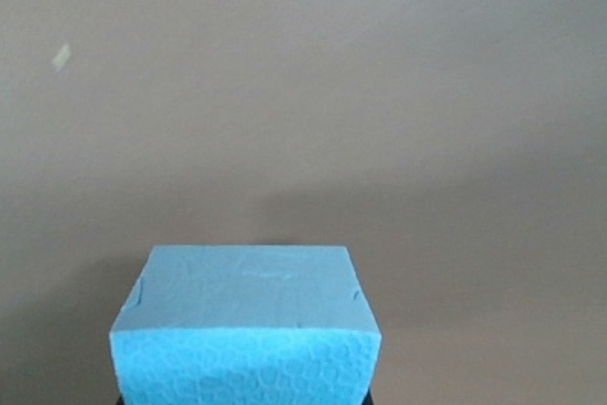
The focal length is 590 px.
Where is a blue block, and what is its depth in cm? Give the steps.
Location: (244, 344)
Endpoints: (123, 398), (362, 398)
Apparent size = 362 - 123 = 239 px
Real size: about 5.1 cm
Depth = focal length * real size / apparent size = 590 * 5.1 / 239 = 12.6 cm
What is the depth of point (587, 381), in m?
0.27
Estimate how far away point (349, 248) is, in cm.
24.9
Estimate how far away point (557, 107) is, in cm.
24.5
